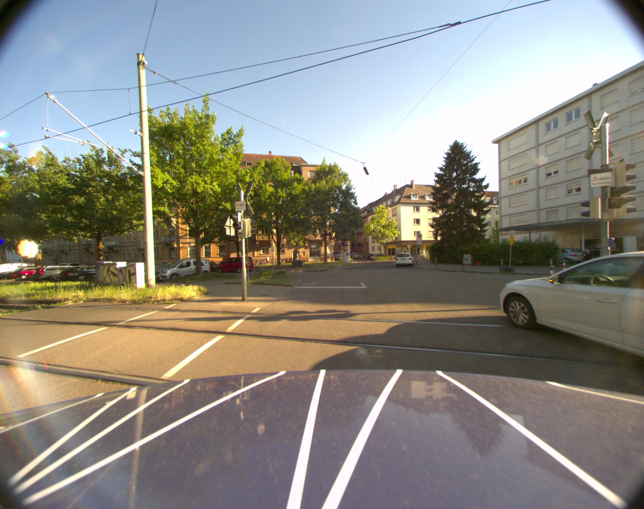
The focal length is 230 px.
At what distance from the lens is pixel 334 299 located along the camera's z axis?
327 inches

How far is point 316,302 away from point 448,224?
79.7 ft

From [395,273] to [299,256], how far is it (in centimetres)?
2877

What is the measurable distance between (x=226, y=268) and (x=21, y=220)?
1591 centimetres

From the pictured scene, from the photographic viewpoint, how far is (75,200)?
19375 millimetres

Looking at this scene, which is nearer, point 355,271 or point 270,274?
point 270,274

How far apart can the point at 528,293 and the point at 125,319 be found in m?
9.65

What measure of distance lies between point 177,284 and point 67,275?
48.8ft

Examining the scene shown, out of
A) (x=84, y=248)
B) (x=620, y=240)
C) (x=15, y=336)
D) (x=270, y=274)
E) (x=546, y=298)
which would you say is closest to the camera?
(x=546, y=298)

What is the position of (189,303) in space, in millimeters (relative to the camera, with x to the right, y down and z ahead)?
(-4810, 1677, 8125)

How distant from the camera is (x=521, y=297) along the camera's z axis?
13.6 feet

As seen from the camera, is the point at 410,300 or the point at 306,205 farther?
the point at 306,205

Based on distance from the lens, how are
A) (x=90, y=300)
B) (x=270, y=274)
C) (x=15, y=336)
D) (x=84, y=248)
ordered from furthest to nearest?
(x=84, y=248) > (x=270, y=274) > (x=90, y=300) > (x=15, y=336)

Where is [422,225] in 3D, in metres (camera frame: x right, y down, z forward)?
(21.97, -7.02, 50.36)

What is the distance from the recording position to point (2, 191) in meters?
17.5

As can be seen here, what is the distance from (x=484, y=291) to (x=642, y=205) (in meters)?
29.2

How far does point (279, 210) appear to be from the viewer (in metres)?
28.9

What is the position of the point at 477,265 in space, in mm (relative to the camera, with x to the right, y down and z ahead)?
(15100, 828, 22173)

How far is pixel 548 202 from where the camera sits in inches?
1176

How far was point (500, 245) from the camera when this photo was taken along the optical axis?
2148cm

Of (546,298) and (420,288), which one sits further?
(420,288)

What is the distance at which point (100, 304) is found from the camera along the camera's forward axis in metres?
8.51

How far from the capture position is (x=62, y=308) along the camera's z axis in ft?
27.6
